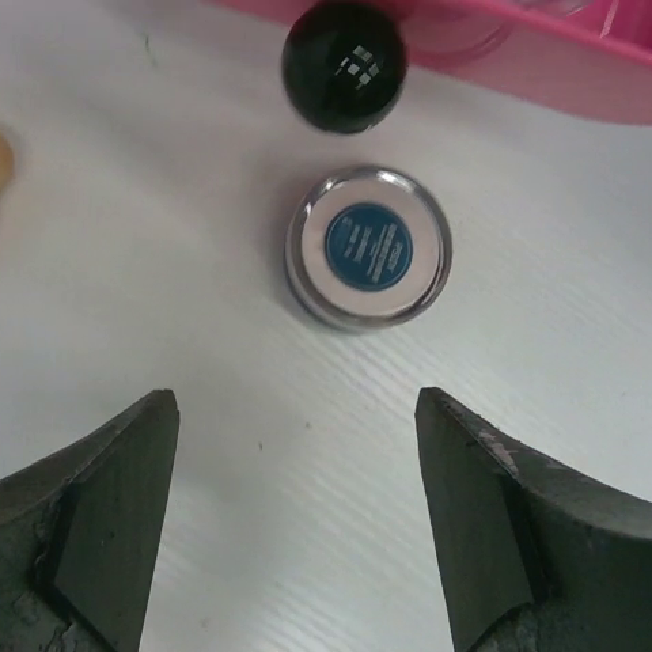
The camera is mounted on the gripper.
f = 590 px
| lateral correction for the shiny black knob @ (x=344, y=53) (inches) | 0.4 right |
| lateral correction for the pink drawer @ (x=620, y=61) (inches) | 2.8 right |
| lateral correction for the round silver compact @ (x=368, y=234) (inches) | 1.1 right |
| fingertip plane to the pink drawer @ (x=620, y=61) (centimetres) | 4.3 |
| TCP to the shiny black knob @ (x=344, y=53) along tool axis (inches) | 2.0 |
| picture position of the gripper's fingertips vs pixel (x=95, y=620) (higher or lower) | higher |
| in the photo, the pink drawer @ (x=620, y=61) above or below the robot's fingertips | above |
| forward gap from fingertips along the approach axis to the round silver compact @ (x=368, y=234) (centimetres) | 9.0 |
